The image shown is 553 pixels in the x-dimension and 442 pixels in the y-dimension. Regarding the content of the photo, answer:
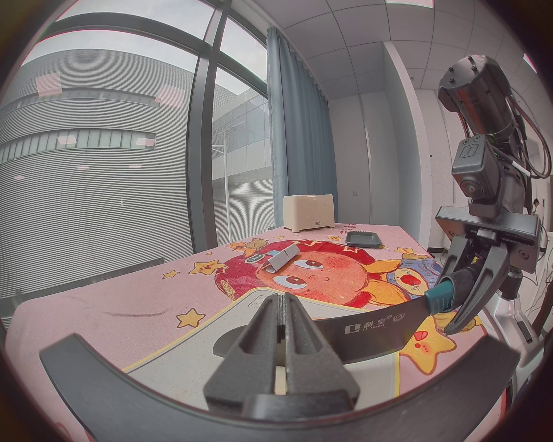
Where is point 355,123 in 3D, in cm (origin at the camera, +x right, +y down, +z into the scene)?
(144.1, -176.5, 223.2)

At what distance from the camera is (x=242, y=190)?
1.11m

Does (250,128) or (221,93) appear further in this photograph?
(250,128)

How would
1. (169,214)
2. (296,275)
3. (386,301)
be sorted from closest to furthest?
(386,301)
(296,275)
(169,214)

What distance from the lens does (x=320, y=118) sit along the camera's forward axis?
1.93 m

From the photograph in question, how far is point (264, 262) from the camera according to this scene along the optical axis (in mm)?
339

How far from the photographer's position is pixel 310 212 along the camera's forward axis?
0.65 meters

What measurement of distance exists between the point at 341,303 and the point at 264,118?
1.54 m

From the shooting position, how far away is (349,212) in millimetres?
2546

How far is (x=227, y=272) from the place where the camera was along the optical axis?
0.28 metres

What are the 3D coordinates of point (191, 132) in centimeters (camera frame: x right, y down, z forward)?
(-48.1, -49.7, 69.8)

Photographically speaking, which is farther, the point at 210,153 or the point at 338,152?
the point at 338,152

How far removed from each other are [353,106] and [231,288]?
3.34m

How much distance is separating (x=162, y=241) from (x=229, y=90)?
1177mm

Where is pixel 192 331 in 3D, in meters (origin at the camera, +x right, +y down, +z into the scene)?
(-0.093, 0.124, 0.130)

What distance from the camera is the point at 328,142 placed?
223.3 centimetres

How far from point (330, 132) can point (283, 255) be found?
2.84m

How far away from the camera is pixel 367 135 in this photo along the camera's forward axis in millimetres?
2166

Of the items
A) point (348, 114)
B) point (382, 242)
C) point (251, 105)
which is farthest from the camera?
point (348, 114)

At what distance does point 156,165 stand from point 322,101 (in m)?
2.72

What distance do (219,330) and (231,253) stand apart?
0.28 m

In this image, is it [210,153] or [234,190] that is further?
[234,190]

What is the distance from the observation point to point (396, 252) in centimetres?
32.0
